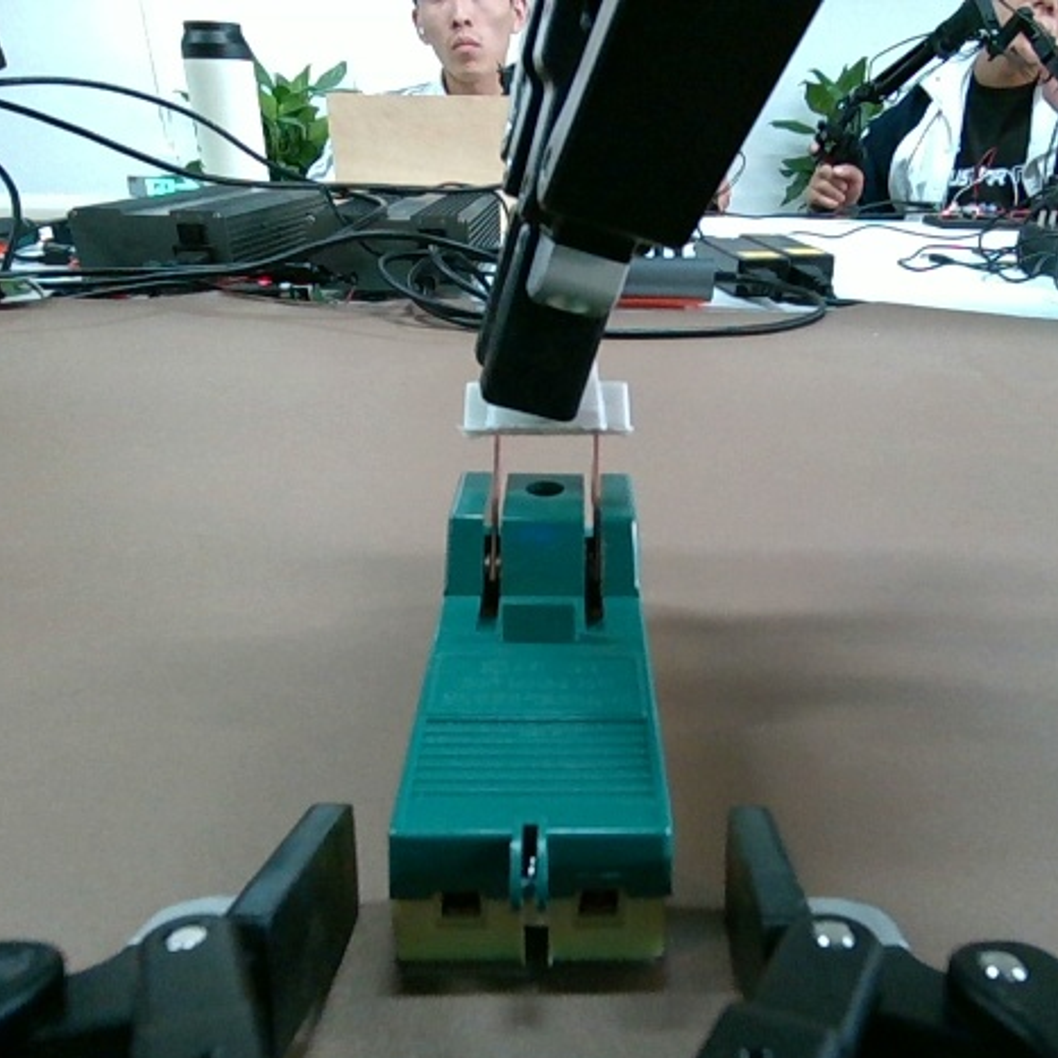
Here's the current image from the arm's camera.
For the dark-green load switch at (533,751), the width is 4.3 cm.
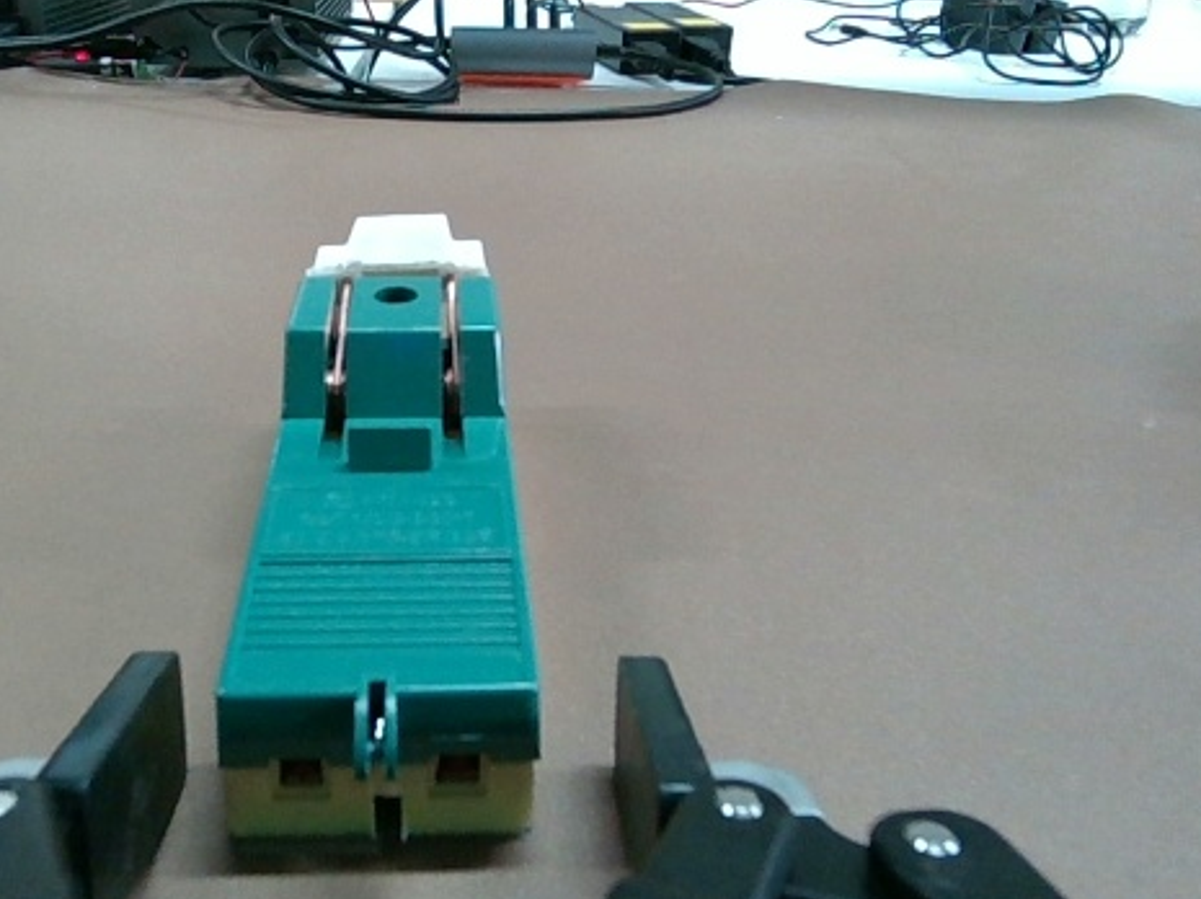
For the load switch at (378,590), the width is 4.2 cm.
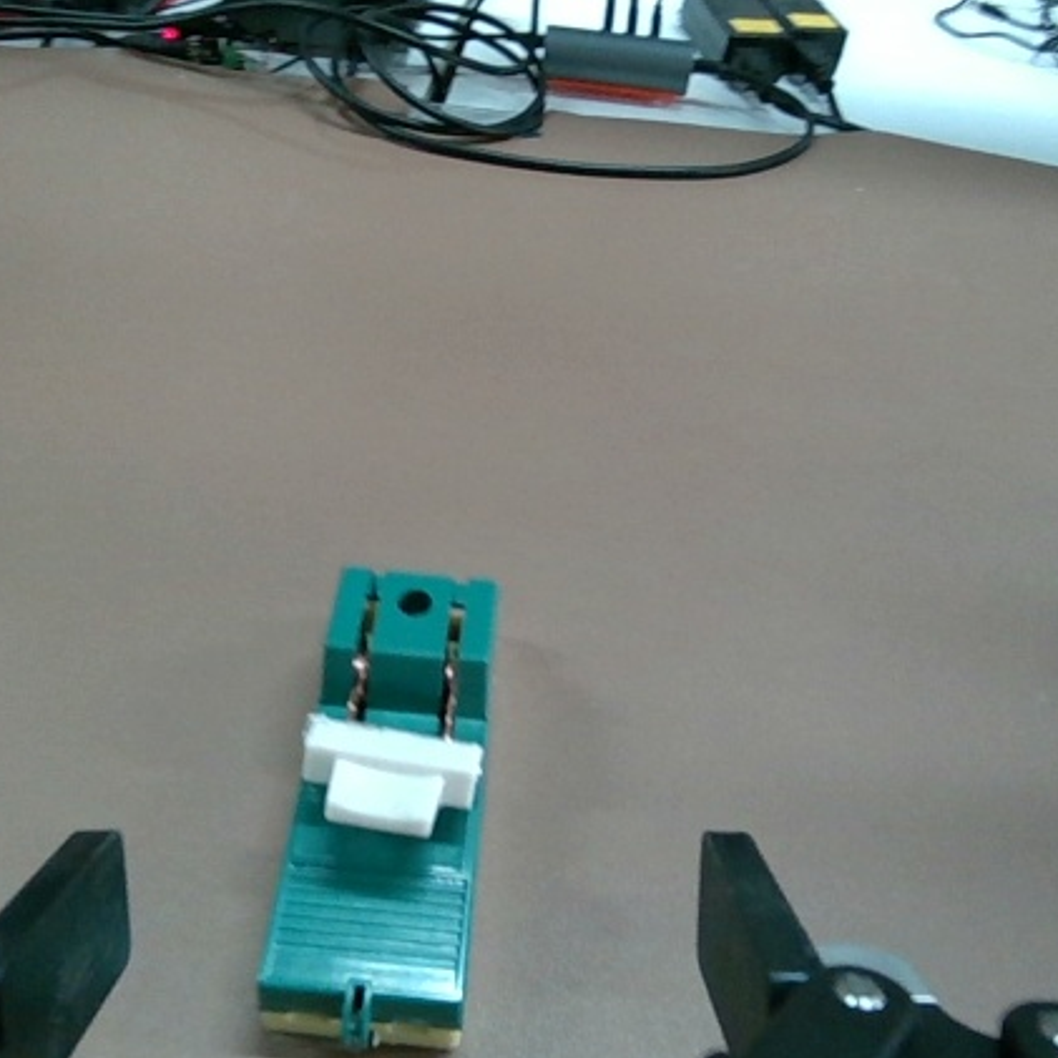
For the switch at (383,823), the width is 4.2 cm.
